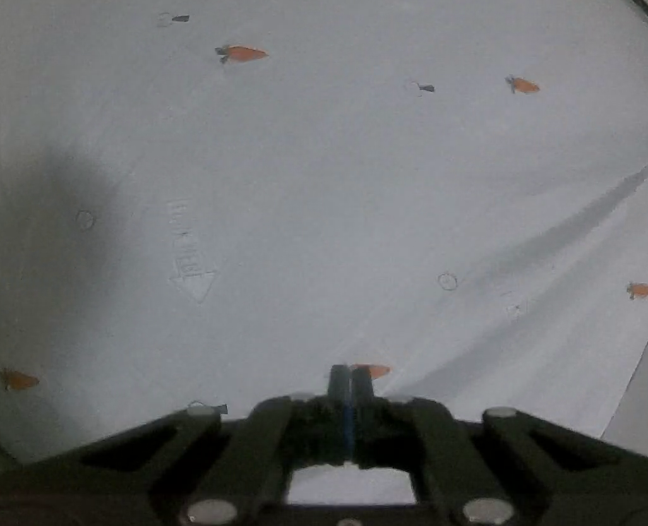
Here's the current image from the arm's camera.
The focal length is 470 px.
the point at column 302, row 244 z distance from camera: 52.7cm
viewer distance to the point at column 427, row 173: 55.2cm
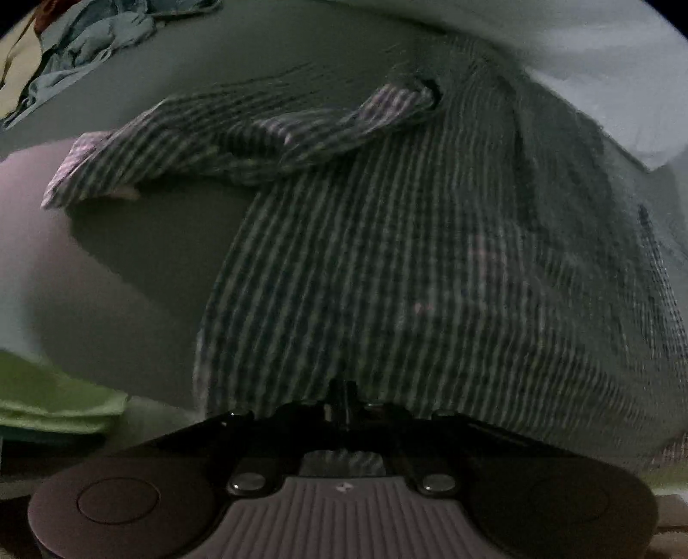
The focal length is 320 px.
the point at column 129, row 93 z distance from camera: 22.6cm
viewer distance to the point at column 566, row 94: 43.4cm
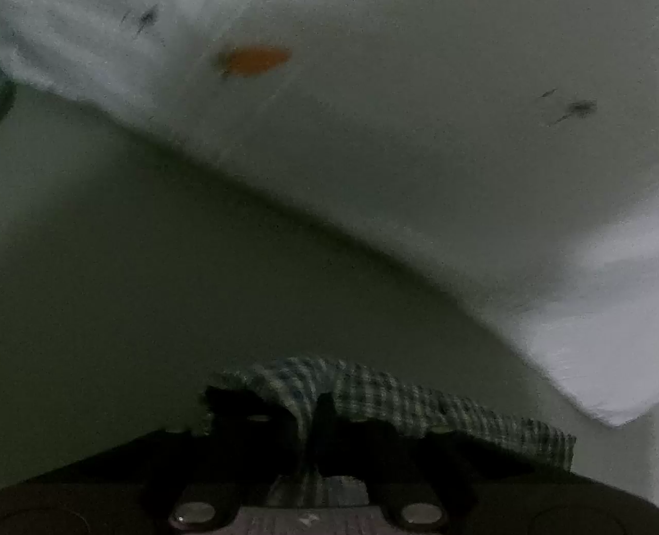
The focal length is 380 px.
the point at column 483, row 344 z distance from camera: 44.6cm
viewer distance to the point at column 41, row 356: 18.5cm
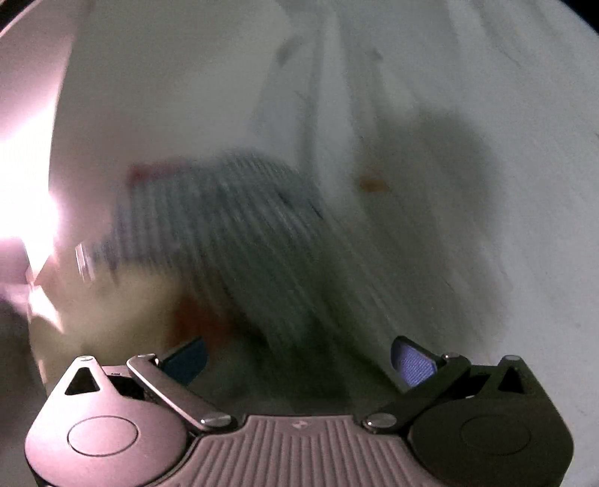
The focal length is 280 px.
the point at column 395, row 410 z distance from camera: 6.5cm
viewer distance to the point at column 334, row 85: 44.5cm
